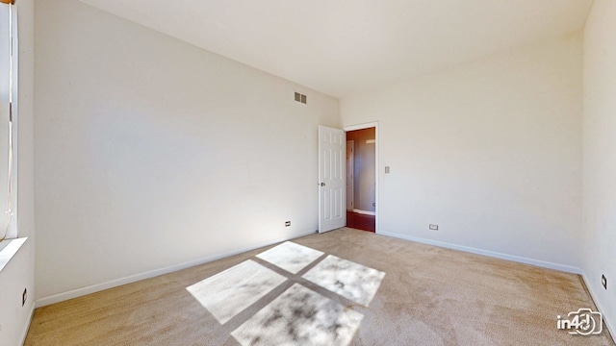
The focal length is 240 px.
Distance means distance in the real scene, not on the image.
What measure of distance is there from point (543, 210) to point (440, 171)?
1258 mm

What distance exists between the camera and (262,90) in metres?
3.75

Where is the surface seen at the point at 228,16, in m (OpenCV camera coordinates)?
(-0.83, -1.64, 2.48)

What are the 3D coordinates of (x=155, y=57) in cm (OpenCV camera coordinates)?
(-176, -133, 272)

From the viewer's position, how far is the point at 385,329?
1781 mm

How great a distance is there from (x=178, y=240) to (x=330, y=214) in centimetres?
282

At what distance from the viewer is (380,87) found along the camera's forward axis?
14.6 ft

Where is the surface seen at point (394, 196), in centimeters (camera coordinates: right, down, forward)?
(157, 43, 430)

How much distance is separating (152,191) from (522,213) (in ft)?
15.0

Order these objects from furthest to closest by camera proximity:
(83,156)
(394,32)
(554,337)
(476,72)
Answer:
(476,72) > (394,32) > (83,156) > (554,337)

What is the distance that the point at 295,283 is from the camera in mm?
2512

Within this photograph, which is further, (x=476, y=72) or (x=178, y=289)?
(x=476, y=72)

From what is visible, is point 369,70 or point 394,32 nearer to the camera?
point 394,32

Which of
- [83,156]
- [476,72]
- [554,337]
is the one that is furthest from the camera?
[476,72]

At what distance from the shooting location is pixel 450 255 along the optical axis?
11.0ft

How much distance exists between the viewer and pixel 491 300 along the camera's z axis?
2.18 meters

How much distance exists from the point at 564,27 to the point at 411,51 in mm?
1567

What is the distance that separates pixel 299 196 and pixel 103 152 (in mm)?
2812

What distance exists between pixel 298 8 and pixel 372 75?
6.43 feet

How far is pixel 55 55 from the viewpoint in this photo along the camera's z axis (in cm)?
217

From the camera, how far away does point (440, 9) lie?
2.34 m

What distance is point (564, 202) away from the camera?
9.22 ft

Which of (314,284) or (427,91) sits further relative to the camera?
(427,91)
